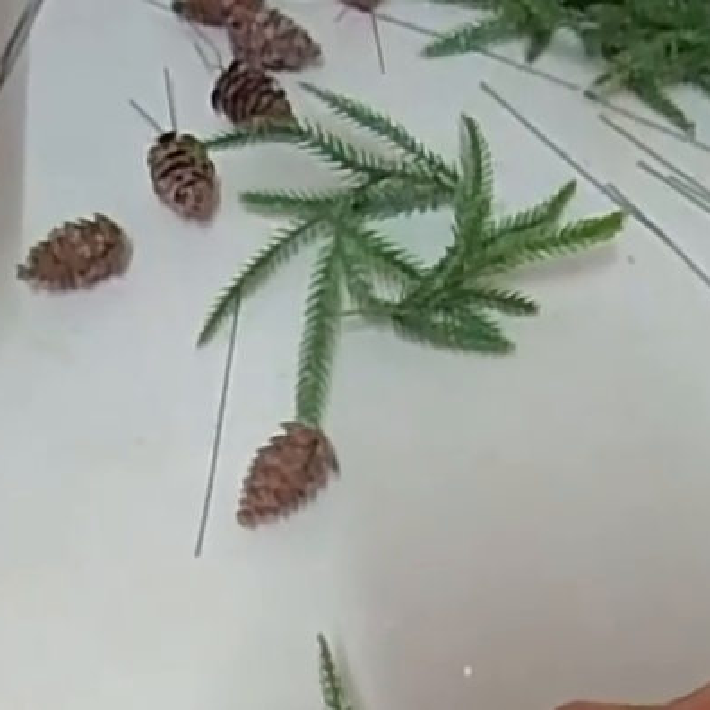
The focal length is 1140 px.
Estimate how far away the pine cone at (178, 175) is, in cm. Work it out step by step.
Edge pixels: (186, 133), (186, 219)
Physical span: about 3.2 cm
Span in the image = 219 - 133 = 86 px
Distance = focal length * physical span / span in the image = 1140 * 3.2 / 86 = 42.4 cm
